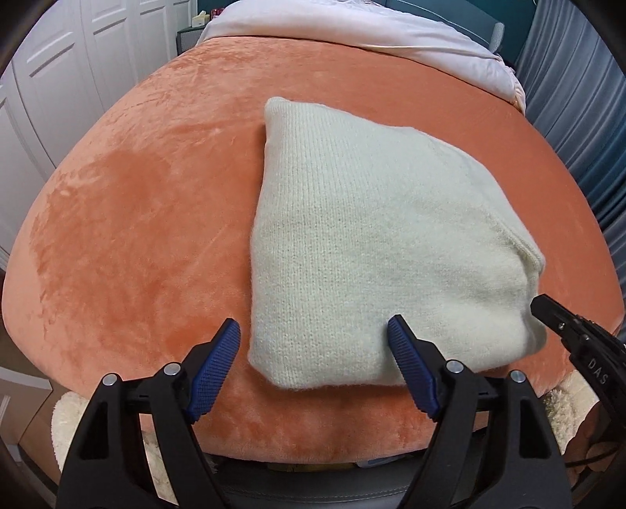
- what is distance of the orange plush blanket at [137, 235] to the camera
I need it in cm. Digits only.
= 17.9
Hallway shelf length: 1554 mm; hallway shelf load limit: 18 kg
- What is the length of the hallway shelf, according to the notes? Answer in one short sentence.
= The hallway shelf is 1554 mm long.
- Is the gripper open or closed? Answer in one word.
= Open
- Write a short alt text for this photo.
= Robot gripper facing folded knitwear on a bed
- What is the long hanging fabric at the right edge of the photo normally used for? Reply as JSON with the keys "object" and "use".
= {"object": "curtain", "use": "covering a window to block light and give privacy"}
